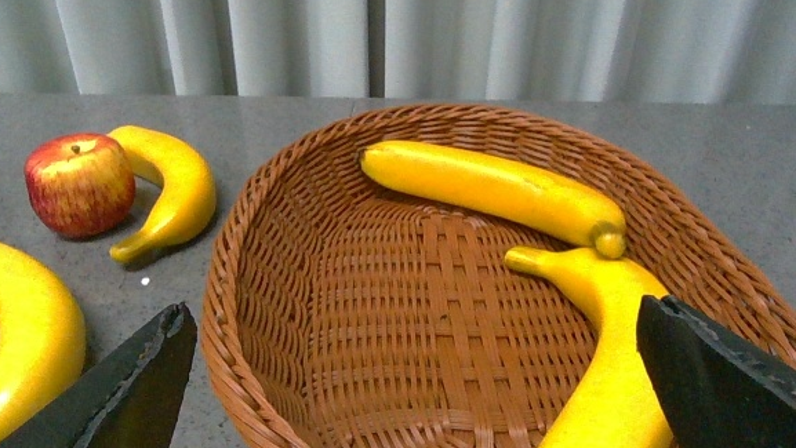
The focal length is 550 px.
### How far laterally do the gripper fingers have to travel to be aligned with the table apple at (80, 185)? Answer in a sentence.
With respect to the gripper tips, the lateral displacement of the table apple at (80, 185) is 193mm left.

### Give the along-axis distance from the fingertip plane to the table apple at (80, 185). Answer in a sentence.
The approach depth from the fingertips to the table apple at (80, 185) is about 243mm.

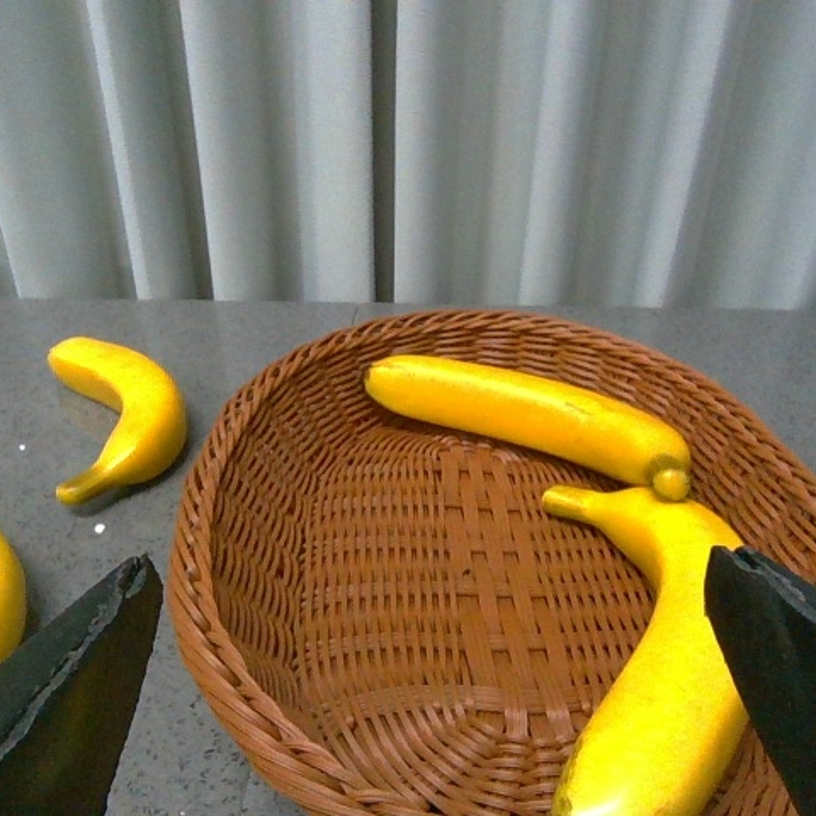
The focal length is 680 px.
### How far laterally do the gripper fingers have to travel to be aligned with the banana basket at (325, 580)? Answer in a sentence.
With respect to the gripper tips, the lateral displacement of the banana basket at (325, 580) is 23mm left.

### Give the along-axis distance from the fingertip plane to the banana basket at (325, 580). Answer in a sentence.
The approach depth from the fingertips to the banana basket at (325, 580) is about 151mm.

